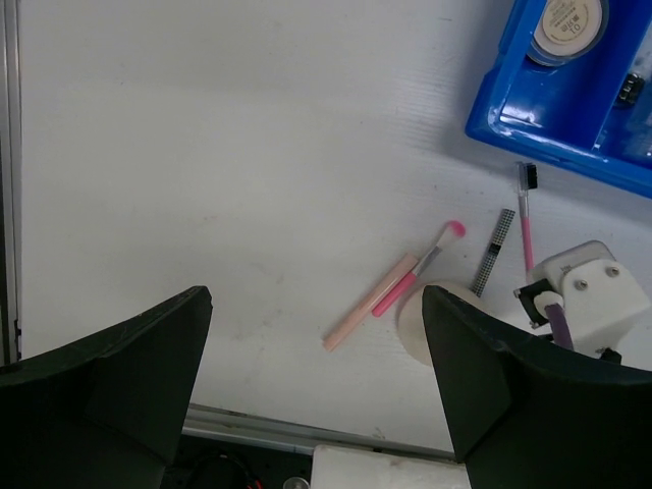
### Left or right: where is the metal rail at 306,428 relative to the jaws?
left

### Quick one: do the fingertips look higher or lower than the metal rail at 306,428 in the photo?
higher

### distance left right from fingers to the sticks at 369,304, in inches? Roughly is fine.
right 2 inches

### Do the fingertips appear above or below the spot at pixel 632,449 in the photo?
above

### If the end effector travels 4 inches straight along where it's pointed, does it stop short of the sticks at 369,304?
yes

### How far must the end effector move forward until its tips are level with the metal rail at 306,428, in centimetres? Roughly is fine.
about 4 centimetres

